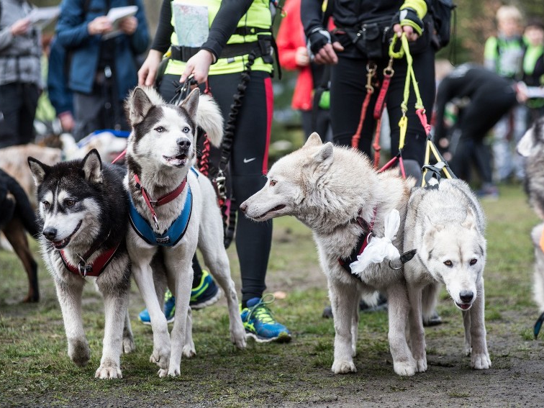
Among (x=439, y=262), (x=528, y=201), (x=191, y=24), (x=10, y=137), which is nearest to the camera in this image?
(x=528, y=201)

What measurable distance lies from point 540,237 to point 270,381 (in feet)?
5.16

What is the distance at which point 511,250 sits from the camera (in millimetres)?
7988

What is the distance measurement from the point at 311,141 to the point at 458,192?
881 millimetres

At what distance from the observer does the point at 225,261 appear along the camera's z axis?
4505mm

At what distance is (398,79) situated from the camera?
4.70 metres

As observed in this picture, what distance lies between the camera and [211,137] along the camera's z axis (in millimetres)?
4323

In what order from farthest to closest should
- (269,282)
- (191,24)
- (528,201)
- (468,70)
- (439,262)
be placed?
1. (468,70)
2. (269,282)
3. (191,24)
4. (439,262)
5. (528,201)

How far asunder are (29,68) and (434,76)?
4810 mm

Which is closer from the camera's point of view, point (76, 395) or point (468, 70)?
point (76, 395)

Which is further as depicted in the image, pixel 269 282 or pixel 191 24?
pixel 269 282

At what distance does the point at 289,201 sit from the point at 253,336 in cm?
120

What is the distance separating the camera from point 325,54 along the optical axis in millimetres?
4597

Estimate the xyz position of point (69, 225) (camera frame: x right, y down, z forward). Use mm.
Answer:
(-1005, 107, 3650)

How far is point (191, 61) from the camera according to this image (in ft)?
13.5

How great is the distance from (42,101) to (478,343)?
12.6 meters

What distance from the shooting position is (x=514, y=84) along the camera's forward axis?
1344 cm

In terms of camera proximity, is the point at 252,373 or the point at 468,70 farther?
the point at 468,70

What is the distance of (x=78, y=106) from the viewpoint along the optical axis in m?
7.95

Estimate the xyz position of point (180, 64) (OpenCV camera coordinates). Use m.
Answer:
(-0.57, -0.87, 4.58)

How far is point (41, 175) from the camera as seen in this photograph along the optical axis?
3.84 meters

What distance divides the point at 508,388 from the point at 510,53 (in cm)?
1136

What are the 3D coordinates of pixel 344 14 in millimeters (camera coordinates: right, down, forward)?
(480, -1257, 4856)
